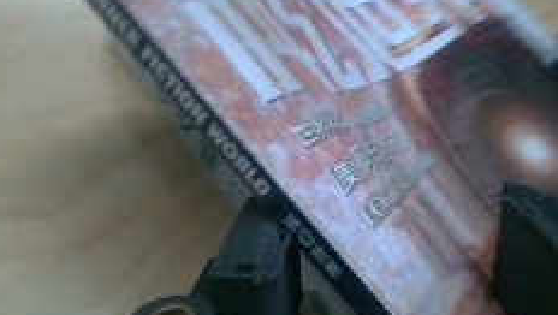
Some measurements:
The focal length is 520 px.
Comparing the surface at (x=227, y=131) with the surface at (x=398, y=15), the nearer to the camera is the surface at (x=227, y=131).
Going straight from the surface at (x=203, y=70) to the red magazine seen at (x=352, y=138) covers 0.041 m.
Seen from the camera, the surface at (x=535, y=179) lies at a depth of 0.156 m.
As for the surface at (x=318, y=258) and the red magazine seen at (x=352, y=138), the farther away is the red magazine seen at (x=352, y=138).
